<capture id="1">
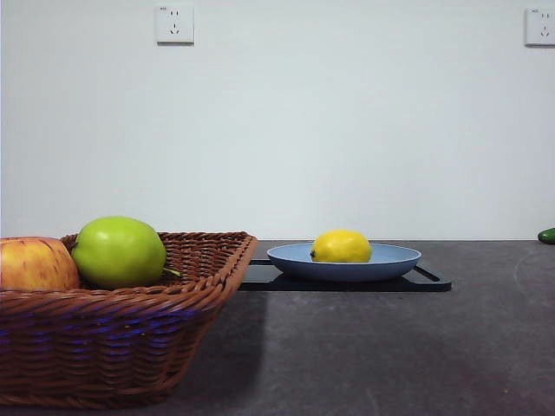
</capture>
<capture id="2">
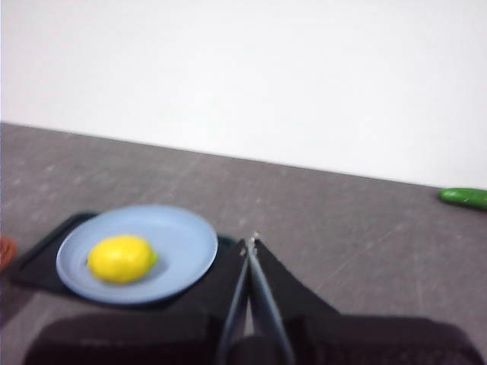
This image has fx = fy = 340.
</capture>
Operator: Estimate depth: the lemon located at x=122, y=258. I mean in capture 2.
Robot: Roughly 15.9 inches
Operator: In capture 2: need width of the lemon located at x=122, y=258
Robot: Roughly 2.2 inches
